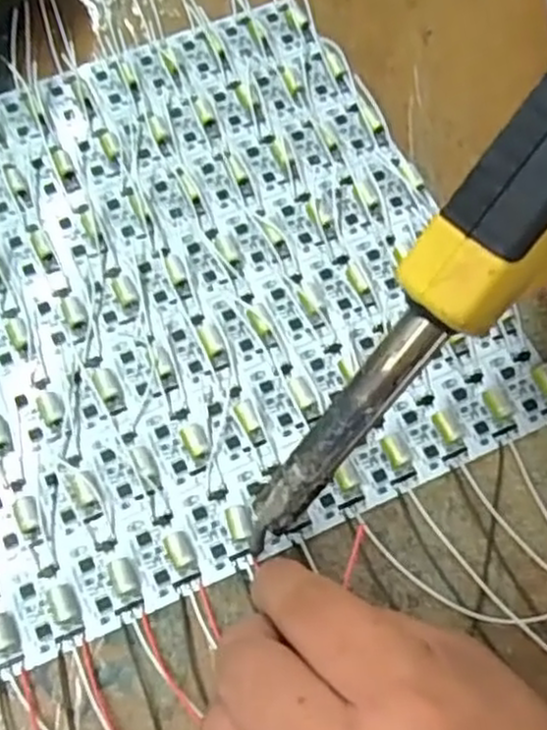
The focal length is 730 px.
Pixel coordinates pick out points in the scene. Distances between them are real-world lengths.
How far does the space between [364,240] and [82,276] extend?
122mm

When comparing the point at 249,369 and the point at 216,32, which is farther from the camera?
the point at 216,32

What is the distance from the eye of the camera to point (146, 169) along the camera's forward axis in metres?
0.33

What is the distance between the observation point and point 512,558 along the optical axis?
27.0cm

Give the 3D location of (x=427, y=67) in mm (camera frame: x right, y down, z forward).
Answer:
(73, -142, 366)

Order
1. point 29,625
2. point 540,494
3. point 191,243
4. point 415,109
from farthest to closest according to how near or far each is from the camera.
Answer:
point 415,109, point 191,243, point 540,494, point 29,625

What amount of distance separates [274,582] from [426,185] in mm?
196

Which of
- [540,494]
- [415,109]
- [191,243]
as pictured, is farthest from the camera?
[415,109]

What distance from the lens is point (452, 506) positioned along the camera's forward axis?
0.28 meters

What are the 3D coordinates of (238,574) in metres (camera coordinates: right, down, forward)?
(-0.013, 0.077, 0.259)

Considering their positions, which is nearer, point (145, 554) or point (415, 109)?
point (145, 554)

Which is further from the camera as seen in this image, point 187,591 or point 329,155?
point 329,155

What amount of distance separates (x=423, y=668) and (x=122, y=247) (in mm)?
207

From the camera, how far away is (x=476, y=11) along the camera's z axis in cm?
38.4

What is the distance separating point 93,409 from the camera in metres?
0.28

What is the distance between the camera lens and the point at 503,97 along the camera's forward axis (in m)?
0.36

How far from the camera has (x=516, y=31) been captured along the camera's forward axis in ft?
1.24

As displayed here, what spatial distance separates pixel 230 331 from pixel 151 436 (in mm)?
55

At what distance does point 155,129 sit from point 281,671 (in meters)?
0.24

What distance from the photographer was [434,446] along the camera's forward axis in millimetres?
285

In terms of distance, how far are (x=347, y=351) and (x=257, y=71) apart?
148mm

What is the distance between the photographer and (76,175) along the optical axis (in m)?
0.32

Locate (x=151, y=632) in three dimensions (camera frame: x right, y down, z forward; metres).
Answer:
(-0.044, 0.095, 0.249)
